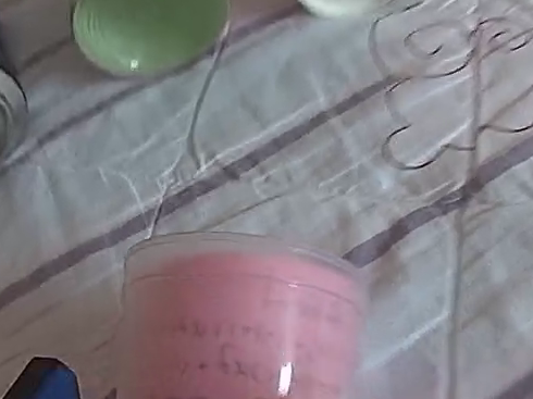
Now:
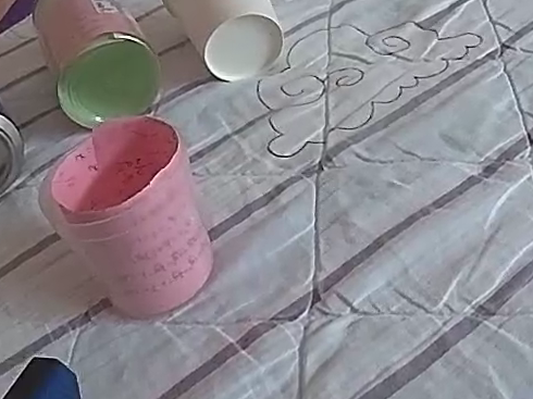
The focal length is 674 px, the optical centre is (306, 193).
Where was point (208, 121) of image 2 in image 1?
[293, 84]
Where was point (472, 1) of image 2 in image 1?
out of view
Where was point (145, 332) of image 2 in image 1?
out of view
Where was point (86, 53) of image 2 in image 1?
out of view
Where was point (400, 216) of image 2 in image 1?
out of view
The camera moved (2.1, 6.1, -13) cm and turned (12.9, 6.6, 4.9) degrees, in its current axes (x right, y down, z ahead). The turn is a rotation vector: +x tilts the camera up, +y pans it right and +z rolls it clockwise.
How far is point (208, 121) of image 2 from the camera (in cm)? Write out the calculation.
In image 1: (293, 84)
Lens distortion: small
Corrected for the turn = (293, 84) rotated by (-12.9, -6.6, -4.9) degrees = (212, 241)
Disparity in y = 241 - 121 = 120 px
Pixels from centre = 241 - 193 = 48 px
Depth = (focal length × move down - pixels from centre × move ahead) / disparity = (674 × 6.1 - 48 × (-13)) / 120 = (4111.4 - (-624)) / 120 = 4735.4 / 120 = 39.5 cm
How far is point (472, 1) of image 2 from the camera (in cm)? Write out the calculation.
In image 1: out of view, so can't triangulate
Estimated depth ≈ 44.7 cm
